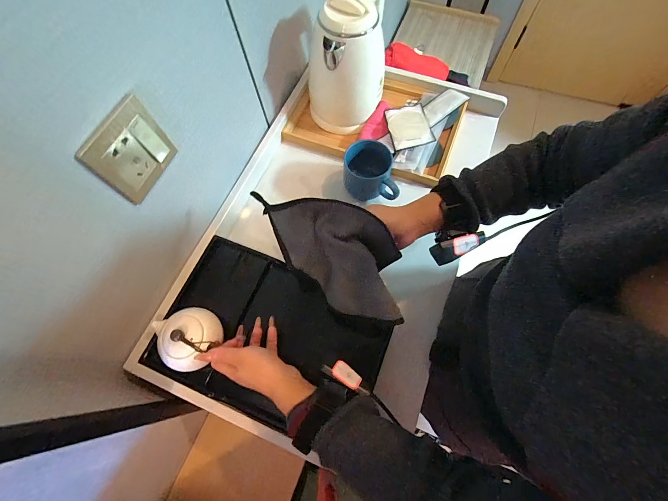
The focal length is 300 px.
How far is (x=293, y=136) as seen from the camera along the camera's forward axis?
599mm

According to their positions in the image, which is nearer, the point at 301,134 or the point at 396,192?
the point at 396,192

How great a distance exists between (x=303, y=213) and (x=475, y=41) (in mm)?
1317

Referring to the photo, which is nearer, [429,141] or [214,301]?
[214,301]

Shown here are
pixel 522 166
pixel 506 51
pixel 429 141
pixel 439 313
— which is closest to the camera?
pixel 522 166

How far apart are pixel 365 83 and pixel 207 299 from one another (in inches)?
18.32

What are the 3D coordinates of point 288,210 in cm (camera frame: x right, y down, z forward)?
(-5.7, -5.0, 37.5)

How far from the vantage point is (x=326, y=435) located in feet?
0.994

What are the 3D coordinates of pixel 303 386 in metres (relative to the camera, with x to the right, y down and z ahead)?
(-0.036, 0.156, 0.344)

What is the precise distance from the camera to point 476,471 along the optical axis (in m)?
0.265

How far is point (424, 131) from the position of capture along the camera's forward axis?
22.08 inches

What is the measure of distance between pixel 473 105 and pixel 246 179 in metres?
0.484

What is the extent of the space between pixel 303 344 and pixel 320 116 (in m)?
0.433

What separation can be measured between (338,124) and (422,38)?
1.067m

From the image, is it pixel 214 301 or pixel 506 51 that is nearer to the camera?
pixel 214 301

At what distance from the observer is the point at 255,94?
0.519m

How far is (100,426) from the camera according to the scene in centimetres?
31.2

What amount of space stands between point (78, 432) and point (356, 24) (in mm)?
613

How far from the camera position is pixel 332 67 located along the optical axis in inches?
19.61

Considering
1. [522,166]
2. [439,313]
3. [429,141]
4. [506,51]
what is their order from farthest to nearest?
[506,51] → [429,141] → [439,313] → [522,166]

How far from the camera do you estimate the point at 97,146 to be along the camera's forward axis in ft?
0.955

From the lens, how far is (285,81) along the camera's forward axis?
23.28 inches

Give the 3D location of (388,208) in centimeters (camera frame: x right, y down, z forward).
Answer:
(7.1, -5.5, 39.2)
